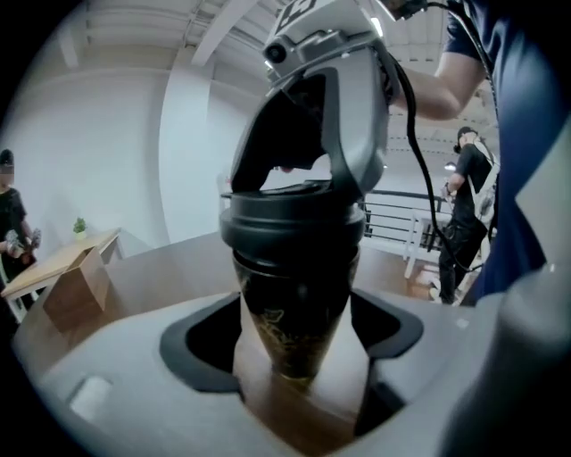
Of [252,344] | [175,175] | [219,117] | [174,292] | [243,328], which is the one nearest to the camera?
[252,344]

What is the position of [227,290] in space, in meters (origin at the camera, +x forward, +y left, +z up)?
(0.263, 0.137, -0.141)

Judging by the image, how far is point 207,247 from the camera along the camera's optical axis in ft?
1.559

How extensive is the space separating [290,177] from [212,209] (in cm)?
168.3

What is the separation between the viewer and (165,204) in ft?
3.548

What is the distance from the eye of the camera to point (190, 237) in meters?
1.362

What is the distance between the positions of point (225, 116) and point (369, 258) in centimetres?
227.9

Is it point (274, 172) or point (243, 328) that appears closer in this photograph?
point (243, 328)

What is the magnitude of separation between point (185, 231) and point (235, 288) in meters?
1.488

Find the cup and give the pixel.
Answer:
[299,303]

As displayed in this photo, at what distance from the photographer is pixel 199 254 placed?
1.361 ft

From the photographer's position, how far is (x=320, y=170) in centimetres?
340.3

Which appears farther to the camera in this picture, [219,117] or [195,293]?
[219,117]

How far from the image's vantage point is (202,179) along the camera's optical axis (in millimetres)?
1344

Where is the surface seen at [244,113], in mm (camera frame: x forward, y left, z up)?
(1634, 694, 1737)

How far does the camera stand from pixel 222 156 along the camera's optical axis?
161.6 cm

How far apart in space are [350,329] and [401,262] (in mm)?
287

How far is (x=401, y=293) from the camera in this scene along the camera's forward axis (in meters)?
0.214
